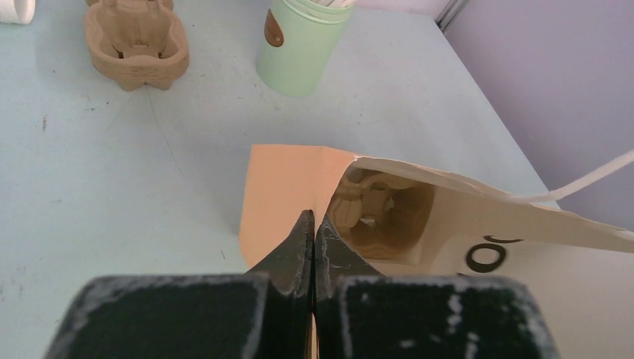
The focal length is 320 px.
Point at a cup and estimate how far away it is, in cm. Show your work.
Pixel: (304, 25)
Endpoints: (265, 24), (330, 55)
Apparent size = √((330 − 265)² + (55 − 24)²) = 72 px
True size ≈ 9.9 cm
Depth = focal length × true size / apparent size = 320 × 9.9 / 72 = 44.0 cm
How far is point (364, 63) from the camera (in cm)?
61.8
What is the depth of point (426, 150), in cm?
56.2
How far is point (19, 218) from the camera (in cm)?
30.8
